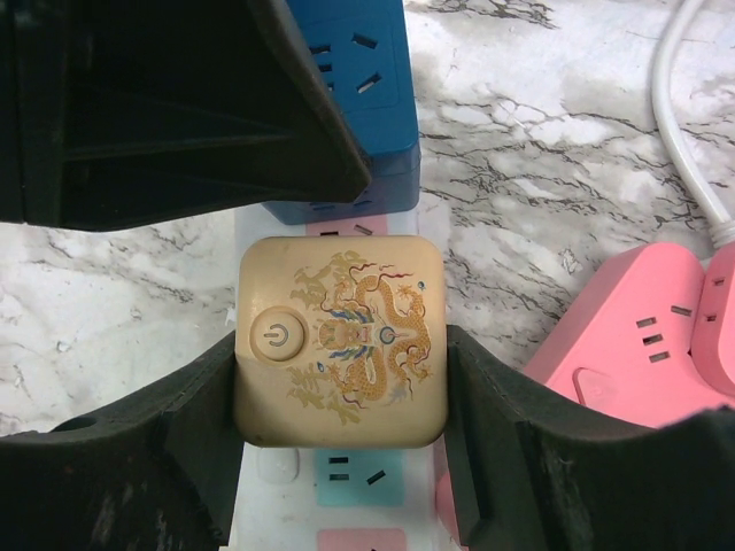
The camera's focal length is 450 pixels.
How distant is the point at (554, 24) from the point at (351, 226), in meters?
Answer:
0.15 m
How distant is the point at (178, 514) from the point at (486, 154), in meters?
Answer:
0.19 m
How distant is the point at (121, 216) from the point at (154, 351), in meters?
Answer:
0.15 m
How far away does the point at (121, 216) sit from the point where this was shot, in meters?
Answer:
0.10 m
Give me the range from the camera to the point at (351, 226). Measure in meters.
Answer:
0.17 m
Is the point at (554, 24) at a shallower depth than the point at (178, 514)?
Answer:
Nope
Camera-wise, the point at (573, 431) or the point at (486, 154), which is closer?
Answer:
The point at (573, 431)
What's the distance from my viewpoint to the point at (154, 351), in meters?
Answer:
0.22 m
